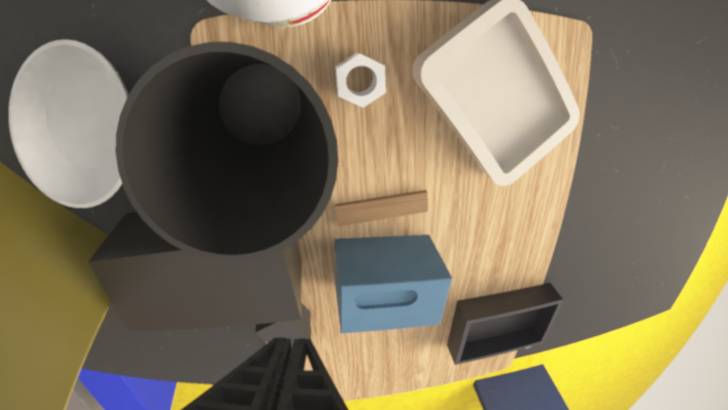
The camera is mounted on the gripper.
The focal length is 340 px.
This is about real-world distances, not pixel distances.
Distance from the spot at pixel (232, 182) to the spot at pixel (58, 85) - 0.146 metres
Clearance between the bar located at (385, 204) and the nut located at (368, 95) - 0.063 metres
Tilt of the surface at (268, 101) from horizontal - 0 deg
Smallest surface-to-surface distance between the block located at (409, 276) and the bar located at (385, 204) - 0.012 metres
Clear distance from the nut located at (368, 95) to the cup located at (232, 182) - 0.016 metres
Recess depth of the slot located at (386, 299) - 0.003 metres
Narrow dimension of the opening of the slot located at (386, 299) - 0.014 metres
